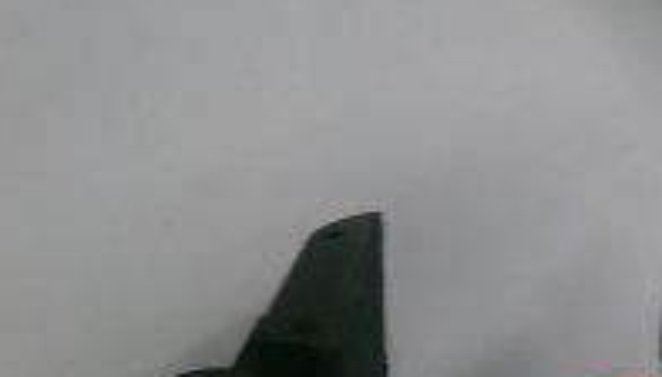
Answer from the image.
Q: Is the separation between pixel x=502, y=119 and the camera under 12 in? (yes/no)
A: yes
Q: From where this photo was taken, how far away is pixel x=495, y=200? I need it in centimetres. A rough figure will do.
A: 15 cm
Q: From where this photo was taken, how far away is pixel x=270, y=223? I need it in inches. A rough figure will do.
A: 6 in
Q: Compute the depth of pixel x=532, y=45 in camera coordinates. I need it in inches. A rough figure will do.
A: 7 in
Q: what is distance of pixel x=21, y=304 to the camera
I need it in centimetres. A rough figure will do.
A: 15 cm
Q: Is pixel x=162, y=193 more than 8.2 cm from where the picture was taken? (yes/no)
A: yes
